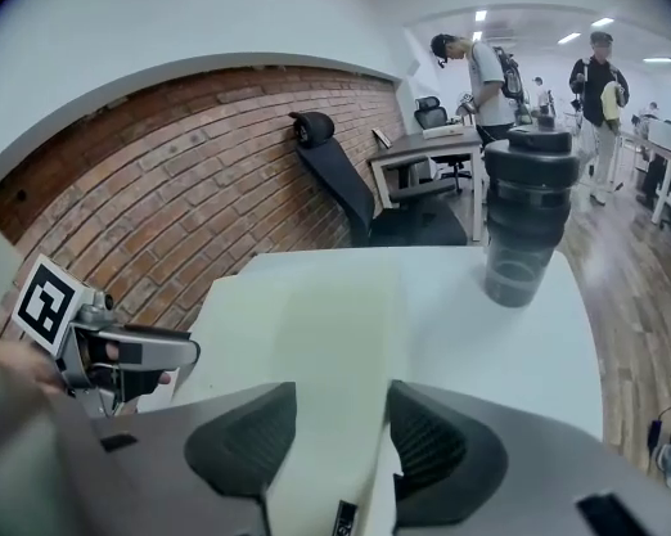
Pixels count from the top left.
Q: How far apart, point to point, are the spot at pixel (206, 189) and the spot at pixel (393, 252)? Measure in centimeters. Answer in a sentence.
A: My estimate is 63.2 cm.
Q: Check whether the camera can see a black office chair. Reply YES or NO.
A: YES
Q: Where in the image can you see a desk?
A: (427, 149)
